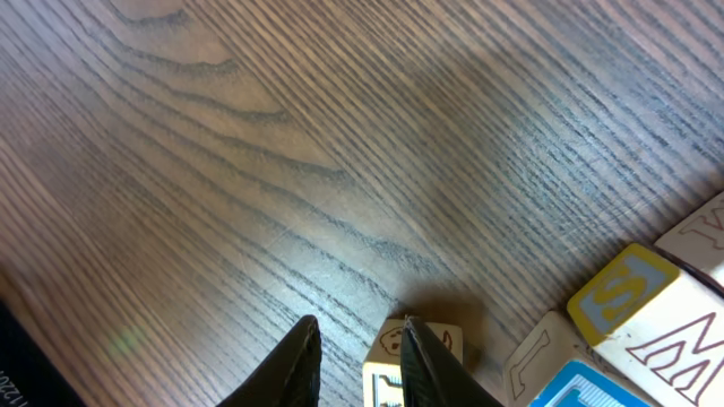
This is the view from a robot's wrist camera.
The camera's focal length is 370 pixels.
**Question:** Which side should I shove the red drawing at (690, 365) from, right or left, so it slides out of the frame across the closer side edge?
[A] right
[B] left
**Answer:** [B]

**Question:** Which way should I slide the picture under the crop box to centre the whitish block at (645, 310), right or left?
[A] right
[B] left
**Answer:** [B]

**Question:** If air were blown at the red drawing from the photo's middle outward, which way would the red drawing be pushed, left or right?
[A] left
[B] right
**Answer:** [B]

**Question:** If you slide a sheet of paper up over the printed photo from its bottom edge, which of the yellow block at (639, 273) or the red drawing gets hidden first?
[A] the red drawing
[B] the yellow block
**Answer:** [A]

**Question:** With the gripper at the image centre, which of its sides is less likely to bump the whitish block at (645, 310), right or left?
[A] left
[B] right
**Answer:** [A]

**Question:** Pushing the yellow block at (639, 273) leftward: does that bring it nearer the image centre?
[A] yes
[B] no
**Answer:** [A]

